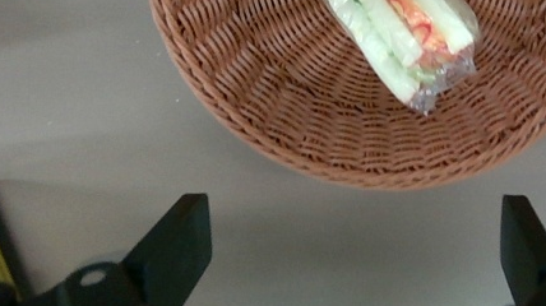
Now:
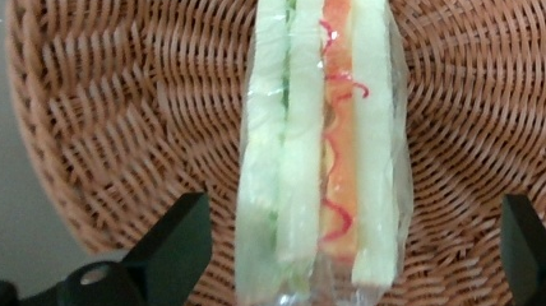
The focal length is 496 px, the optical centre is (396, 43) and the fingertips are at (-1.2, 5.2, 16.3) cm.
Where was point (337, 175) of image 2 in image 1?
[407, 11]
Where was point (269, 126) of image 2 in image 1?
[356, 16]
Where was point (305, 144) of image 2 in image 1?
[379, 8]
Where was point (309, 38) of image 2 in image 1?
out of view
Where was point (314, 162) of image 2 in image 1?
[391, 14]
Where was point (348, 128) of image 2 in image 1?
out of view
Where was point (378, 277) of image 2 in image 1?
[463, 41]
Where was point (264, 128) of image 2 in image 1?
[354, 19]
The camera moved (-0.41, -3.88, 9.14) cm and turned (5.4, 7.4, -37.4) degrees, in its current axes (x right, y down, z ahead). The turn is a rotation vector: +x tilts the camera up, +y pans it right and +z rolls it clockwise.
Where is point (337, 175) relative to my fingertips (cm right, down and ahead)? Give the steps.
Match in image 1: (407, 11)
Lens distortion: small
Corrected for the turn = (407, 11) rotated by (-5.4, -7.4, 37.4) degrees = (350, 48)
Shift in y = 48 − 175 = -127 px
Pixels from centre = 48 − 43 = 5 px
Depth = (focal length × move down − pixels from centre × move ahead) ÷ shift = (496 × (-3.88) − 5 × 9.14) ÷ (-127) = (-1924.48 − 45.7) ÷ (-127) = -1970.18 ÷ (-127) = 15.5 cm
Right of the camera = (x − centre x) × depth ÷ focal length = (337 − 396) × 15.5 ÷ 496 = -1.8 cm
Down from the camera = (y − centre y) × depth ÷ focal length = (175 − 43) × 15.5 ÷ 496 = 4.1 cm
From the fingertips = (right, down, depth) − fingertips = (-1.8, 4.1, 15.5) − (-1.2, 5.2, 16.3) = (-0.6, -1.1, -0.8) cm
If I closed now, would that point be between the fingertips? maybe
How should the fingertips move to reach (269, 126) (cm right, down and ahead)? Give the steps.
Match in image 1: (356, 16)
Lens distortion: small
Corrected for the turn = (356, 16) rotated by (-5.4, -7.4, 37.4) degrees = (306, 20)
Shift in y = 20 − 126 = -106 px
Pixels from centre = 20 − 43 = -23 px
Depth = (focal length × move down − pixels from centre × move ahead) ÷ shift = (496 × (-3.88) − (-23) × 9.14) ÷ (-106) = (-1924.48 − (-210.22)) ÷ (-106) = -1714.26 ÷ (-106) = 16.2 cm
Right of the camera = (x − centre x) × depth ÷ focal length = (269 − 396) × 16.2 ÷ 496 = -4.1 cm
Down from the camera = (y − centre y) × depth ÷ focal length = (126 − 43) × 16.2 ÷ 496 = 2.7 cm
From the fingertips = (right, down, depth) − fingertips = (-4.1, 2.7, 16.2) − (-1.2, 5.2, 16.3) = (-2.9, -2.5, -0.1) cm
If I closed now, would that point be between the fingertips? no
